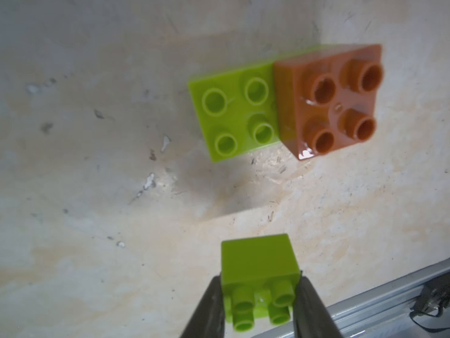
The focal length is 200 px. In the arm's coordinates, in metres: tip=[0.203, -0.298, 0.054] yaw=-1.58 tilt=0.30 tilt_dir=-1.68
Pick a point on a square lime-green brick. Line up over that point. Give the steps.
Square lime-green brick: at (258, 264)
Where the gripper would land: (253, 280)
Offset right in the picture: about 0.001 m
Offset up in the picture: about 0.016 m
Picture right, in the arm's axes = (cos(yaw), sin(yaw)) = (cos(-1.58), sin(-1.58)) = (-0.009, -1.000)
Picture up, in the arm's axes = (-sin(yaw), cos(yaw)) = (1.000, -0.009)
Move = offset right * picture right + offset up * picture up = 0.001 * (-0.009, -1.000) + 0.016 * (1.000, -0.009) = (0.016, -0.001) m
Target = tip + move = (0.203, -0.298) + (0.016, -0.001) = (0.219, -0.299) m
Length of the move = sqrt(0.016^2 + (-0.001)^2) = 0.016 m
Lined up before moving (within 0.02 m)? 0.016 < 0.02, so yes
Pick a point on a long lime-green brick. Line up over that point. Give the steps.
Long lime-green brick: at (233, 116)
Where the gripper would land: (253, 280)
Offset right in the picture: about -0.002 m
Offset up in the picture: about 0.068 m
Picture right, in the arm's axes = (cos(yaw), sin(yaw)) = (cos(-1.58), sin(-1.58)) = (-0.009, -1.000)
Picture up, in the arm's axes = (-sin(yaw), cos(yaw)) = (1.000, -0.009)
Move = offset right * picture right + offset up * picture up = -0.002 * (-0.009, -1.000) + 0.068 * (1.000, -0.009) = (0.068, 0.001) m
Target = tip + move = (0.203, -0.298) + (0.068, 0.001) = (0.271, -0.297) m
Length of the move = sqrt(0.068^2 + 0.001^2) = 0.068 m
Lined up before moving (within 0.02 m)? 0.068 >= 0.02, so no
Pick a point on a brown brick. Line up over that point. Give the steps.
Brown brick: at (330, 98)
Where the gripper would land: (253, 280)
Offset right in the picture: about 0.026 m
Offset up in the picture: about 0.077 m
Picture right, in the arm's axes = (cos(yaw), sin(yaw)) = (cos(-1.58), sin(-1.58)) = (-0.009, -1.000)
Picture up, in the arm's axes = (-sin(yaw), cos(yaw)) = (1.000, -0.009)
Move = offset right * picture right + offset up * picture up = 0.026 * (-0.009, -1.000) + 0.077 * (1.000, -0.009) = (0.077, -0.027) m
Target = tip + move = (0.203, -0.298) + (0.077, -0.027) = (0.280, -0.325) m
Length of the move = sqrt(0.077^2 + (-0.027)^2) = 0.082 m
Lined up before moving (within 0.02 m)? 0.082 >= 0.02, so no
